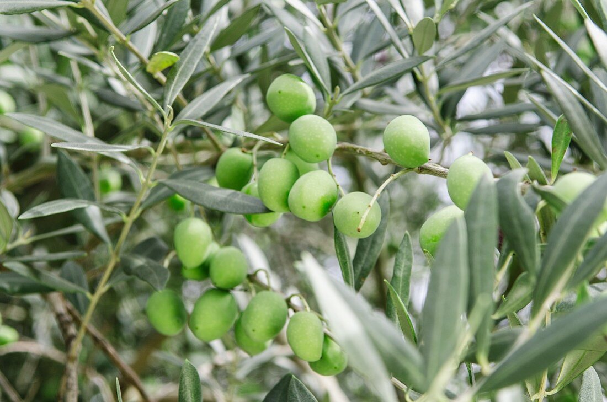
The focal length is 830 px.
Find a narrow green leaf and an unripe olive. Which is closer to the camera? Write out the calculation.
Narrow green leaf: pixel (445, 300), depth ~ 24.2 cm
Unripe olive: pixel (277, 183), depth ~ 35.7 cm
Compare the depths: 24.2 < 35.7
Answer: narrow green leaf
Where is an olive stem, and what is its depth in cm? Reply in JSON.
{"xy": [378, 194], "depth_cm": 32.5}
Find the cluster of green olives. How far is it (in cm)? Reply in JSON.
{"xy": [228, 310], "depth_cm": 40.6}
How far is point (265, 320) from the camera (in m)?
0.38
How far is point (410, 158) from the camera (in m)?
0.33
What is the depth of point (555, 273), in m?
0.26
